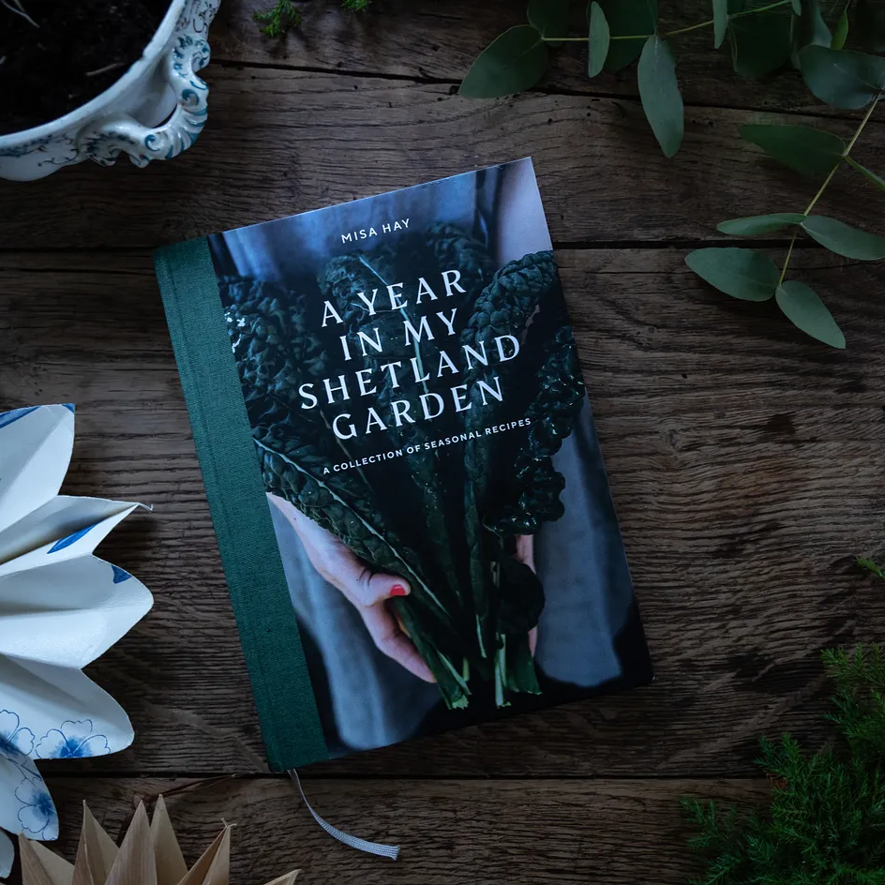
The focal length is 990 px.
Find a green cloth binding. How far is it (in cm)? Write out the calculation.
Pixel: (237, 505)
Edges: (180, 243), (299, 763)
Apparent size = sqrt((299 - 180)^2 + (763 - 243)^2) = 533 px
Real size: about 24.4 cm
Distance from the camera = focal length * real size / apparent size = 990 * 24.4 / 533 = 45.3 cm
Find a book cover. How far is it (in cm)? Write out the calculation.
Pixel: (401, 466)
Edges: (344, 203), (462, 724)
Apparent size = sqrt((462 - 344)^2 + (724 - 203)^2) = 534 px
Real size: about 24.4 cm
Distance from the camera = focal length * real size / apparent size = 990 * 24.4 / 534 = 45.2 cm
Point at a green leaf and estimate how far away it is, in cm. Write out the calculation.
Pixel: (662, 95)
Edges: (651, 37), (671, 155)
Apparent size = sqrt((671 - 651)^2 + (155 - 37)^2) = 120 px
Real size: about 5.3 cm
Distance from the camera = focal length * real size / apparent size = 990 * 5.3 / 120 = 43.7 cm
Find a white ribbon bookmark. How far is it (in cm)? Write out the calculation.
Pixel: (341, 834)
Edges: (288, 775), (395, 859)
Apparent size = sqrt((395 - 288)^2 + (859 - 775)^2) = 136 px
Real size: about 6.2 cm
Distance from the camera = focal length * real size / apparent size = 990 * 6.2 / 136 = 45.1 cm
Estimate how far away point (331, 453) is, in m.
0.450
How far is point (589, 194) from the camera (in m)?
0.459
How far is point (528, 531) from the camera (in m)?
0.452
